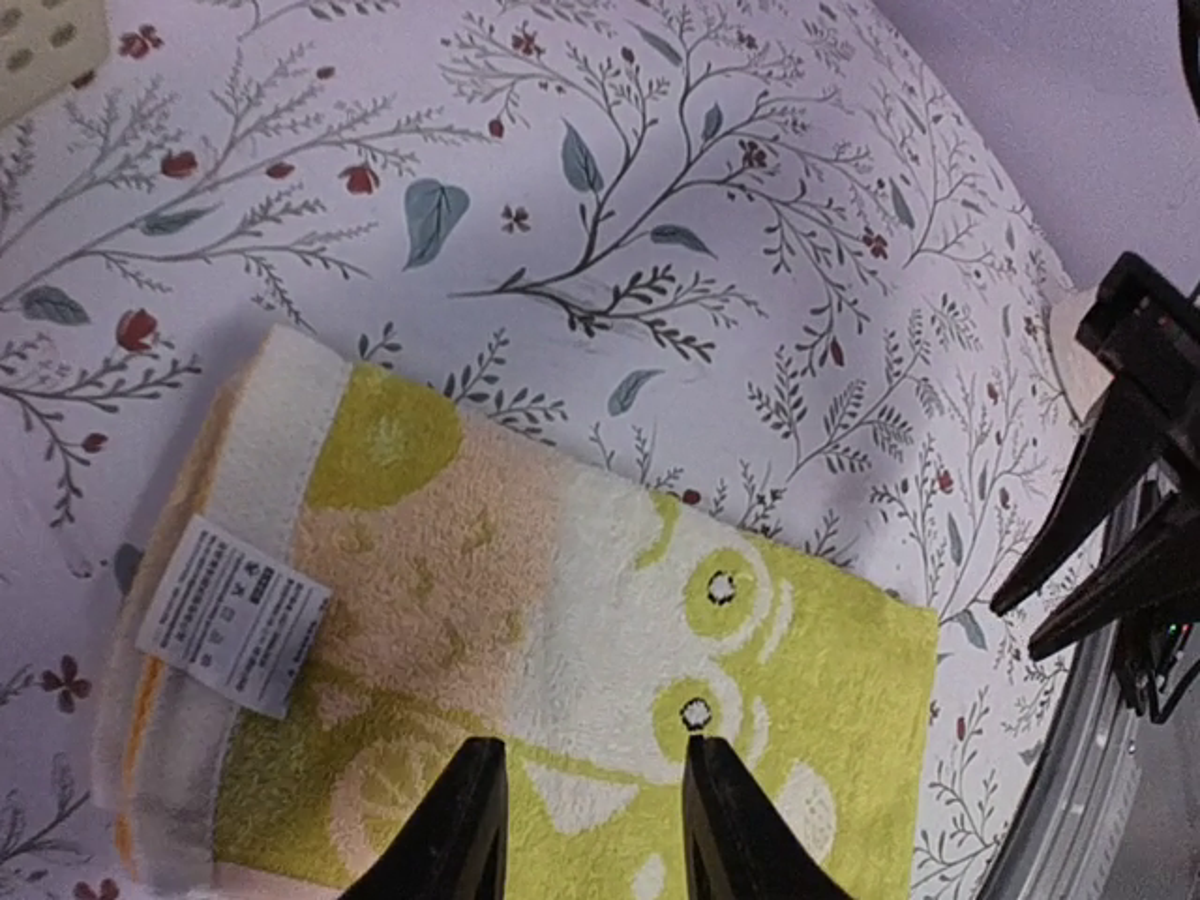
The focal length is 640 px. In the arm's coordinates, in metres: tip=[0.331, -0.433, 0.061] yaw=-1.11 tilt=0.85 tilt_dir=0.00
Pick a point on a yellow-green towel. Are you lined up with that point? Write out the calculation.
Yellow-green towel: pixel (544, 604)
Going straight down, the gripper lands at: (506, 726)
Gap right in the image ~ 0.008 m
Gap up in the image ~ 0.027 m
Image right, in the arm's axes = (cos(yaw), sin(yaw)) = (cos(-1.11), sin(-1.11)) = (0.445, -0.896)
Image up, in the arm's axes = (-sin(yaw), cos(yaw)) = (0.896, 0.445)
Move = gap right * image right + gap up * image up = 0.008 * (0.445, -0.896) + 0.027 * (0.896, 0.445) = (0.028, 0.005) m
Target = tip + move = (0.331, -0.433) + (0.028, 0.005) = (0.359, -0.428) m
Length of the move = sqrt(0.028**2 + 0.005**2) = 0.028 m
Lined up (within 0.02 m)? 0.028 >= 0.02, so no
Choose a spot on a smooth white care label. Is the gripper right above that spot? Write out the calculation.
Smooth white care label: pixel (235, 614)
Going straight down, the gripper lands at: (506, 726)
Gap right in the image ~ -0.060 m
Gap up in the image ~ 0.021 m
Image right, in the arm's axes = (cos(yaw), sin(yaw)) = (cos(-1.11), sin(-1.11)) = (0.445, -0.896)
Image up, in the arm's axes = (-sin(yaw), cos(yaw)) = (0.896, 0.445)
Move = gap right * image right + gap up * image up = -0.060 * (0.445, -0.896) + 0.021 * (0.896, 0.445) = (-0.008, 0.063) m
Target = tip + move = (0.331, -0.433) + (-0.008, 0.063) = (0.323, -0.370) m
Length of the move = sqrt((-0.008)**2 + 0.063**2) = 0.064 m
Lined up (within 0.02 m)? 0.064 >= 0.02, so no
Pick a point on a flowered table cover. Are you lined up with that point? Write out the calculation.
Flowered table cover: pixel (709, 244)
Going straight down, the gripper lands at: (506, 726)
Gap right in the image ~ 0.076 m
Gap up in the image ~ 0.155 m
Image right, in the arm's axes = (cos(yaw), sin(yaw)) = (cos(-1.11), sin(-1.11)) = (0.445, -0.896)
Image up, in the arm's axes = (-sin(yaw), cos(yaw)) = (0.896, 0.445)
Move = gap right * image right + gap up * image up = 0.076 * (0.445, -0.896) + 0.155 * (0.896, 0.445) = (0.173, 0.001) m
Target = tip + move = (0.331, -0.433) + (0.173, 0.001) = (0.504, -0.432) m
Length of the move = sqrt(0.173**2 + 0.001**2) = 0.173 m
Lined up (within 0.02 m)? 0.173 >= 0.02, so no
